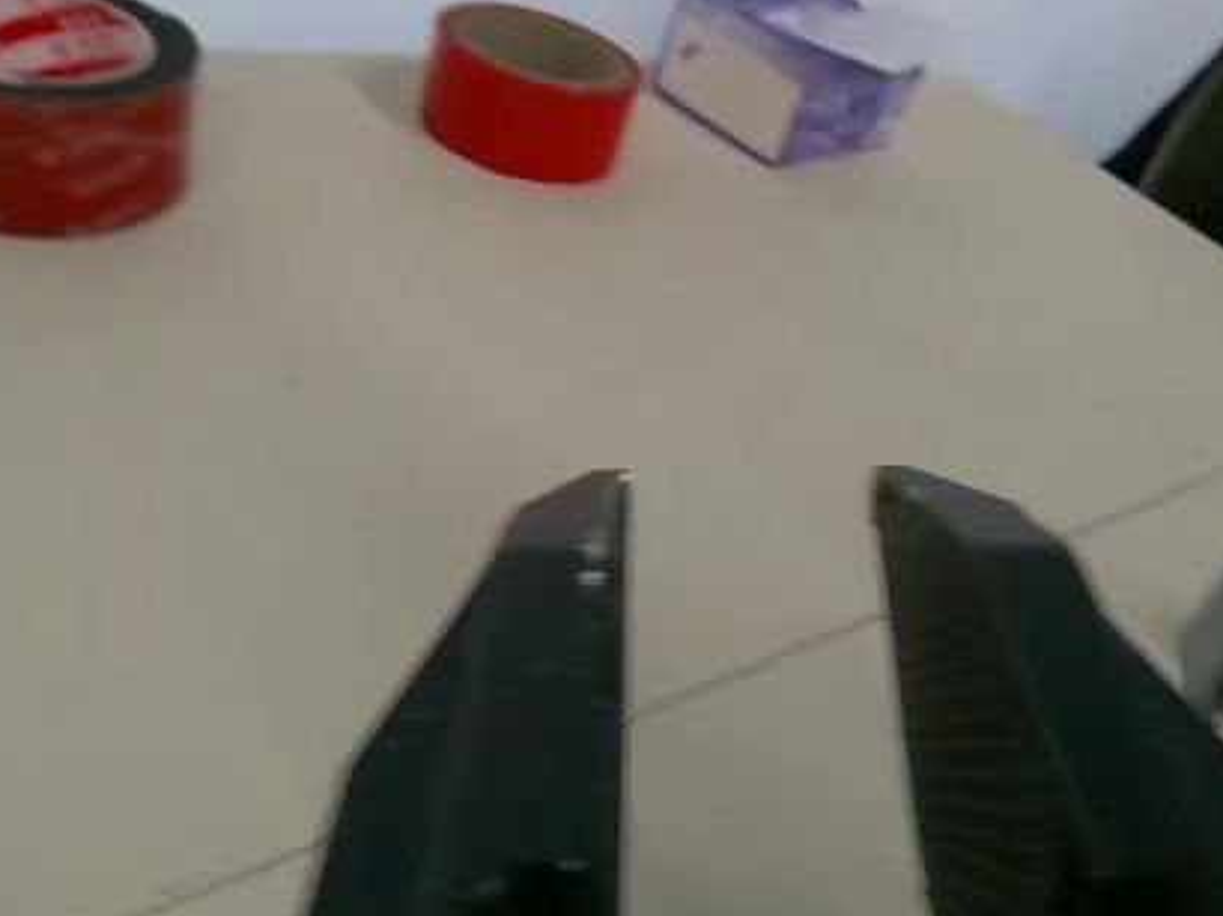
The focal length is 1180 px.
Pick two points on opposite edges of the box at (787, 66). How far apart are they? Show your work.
Actual span ≈ 13.7 cm
Edge pixels: (682, 6), (894, 127)
Span in pixels = sqrt((894 - 682)^2 + (127 - 6)^2) = 244 px
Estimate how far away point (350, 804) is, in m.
0.064
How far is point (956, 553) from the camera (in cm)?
7.8
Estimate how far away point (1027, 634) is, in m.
0.070
